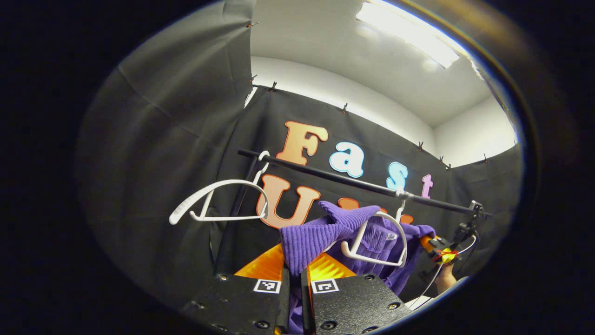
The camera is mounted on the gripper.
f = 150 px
What's the distance to the point at 271,188 from the camera position? Reply in plain English.
=> The camera is 74.1 cm from the point at 271,188.
From the camera, how far is the point at 196,78? Reply in plain English.
=> It's 33.8 cm away.
For the point at 209,170 and the point at 414,171, whose distance to the camera is larger? Reply in plain English.
=> Probably the point at 414,171.
